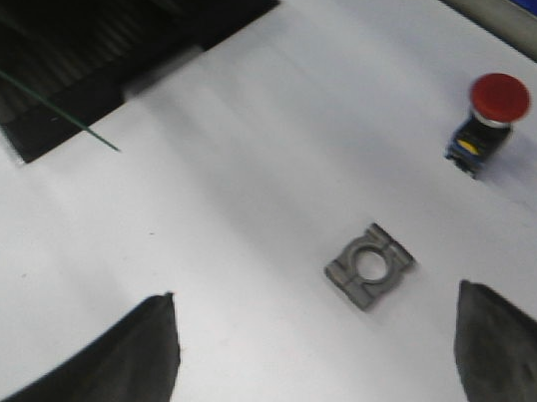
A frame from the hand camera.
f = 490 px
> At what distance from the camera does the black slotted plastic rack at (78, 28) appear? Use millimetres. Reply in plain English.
Roughly 399 mm from the viewpoint.
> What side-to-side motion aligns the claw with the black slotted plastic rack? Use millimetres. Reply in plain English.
Should be 187 mm left.
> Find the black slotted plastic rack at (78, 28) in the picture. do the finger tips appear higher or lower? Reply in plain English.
The finger tips are lower in the picture.
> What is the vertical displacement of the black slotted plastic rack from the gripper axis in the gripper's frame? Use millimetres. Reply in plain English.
You need 55 mm up.
